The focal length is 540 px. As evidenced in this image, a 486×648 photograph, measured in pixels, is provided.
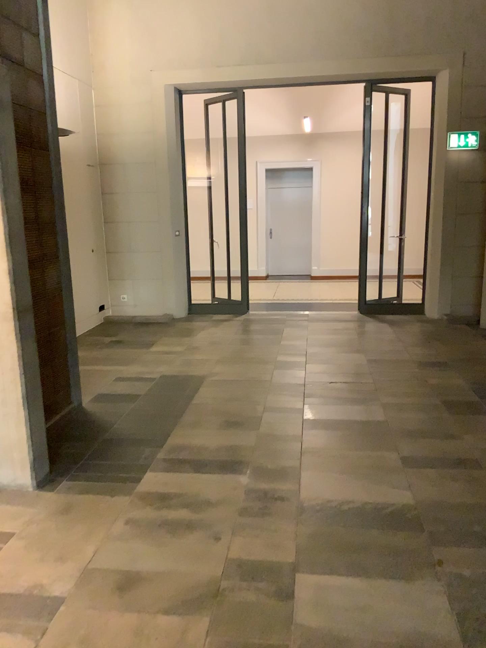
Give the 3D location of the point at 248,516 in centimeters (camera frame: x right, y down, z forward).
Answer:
(3, 99, 269)

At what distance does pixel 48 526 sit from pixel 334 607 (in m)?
1.43

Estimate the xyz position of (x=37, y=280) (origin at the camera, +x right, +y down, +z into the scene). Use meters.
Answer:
(-1.44, -0.25, 3.81)

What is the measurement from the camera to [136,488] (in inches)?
118

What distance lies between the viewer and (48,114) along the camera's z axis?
3.79 m

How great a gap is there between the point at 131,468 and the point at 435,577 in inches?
70.1

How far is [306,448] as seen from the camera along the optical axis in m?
3.43

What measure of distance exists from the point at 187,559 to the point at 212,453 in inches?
41.4

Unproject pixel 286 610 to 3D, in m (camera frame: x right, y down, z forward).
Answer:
(0.17, 1.12, 2.06)

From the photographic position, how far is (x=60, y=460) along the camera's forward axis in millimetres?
3340

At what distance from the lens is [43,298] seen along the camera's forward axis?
12.6ft

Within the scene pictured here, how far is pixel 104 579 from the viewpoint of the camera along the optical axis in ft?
7.42

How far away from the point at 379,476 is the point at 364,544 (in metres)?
0.66

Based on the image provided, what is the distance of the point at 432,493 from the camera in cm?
286

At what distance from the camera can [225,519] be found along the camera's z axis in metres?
2.68

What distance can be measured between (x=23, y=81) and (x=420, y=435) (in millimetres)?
3531

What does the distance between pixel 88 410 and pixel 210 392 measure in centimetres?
99

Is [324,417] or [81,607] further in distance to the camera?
[324,417]

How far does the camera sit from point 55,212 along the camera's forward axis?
3.89m
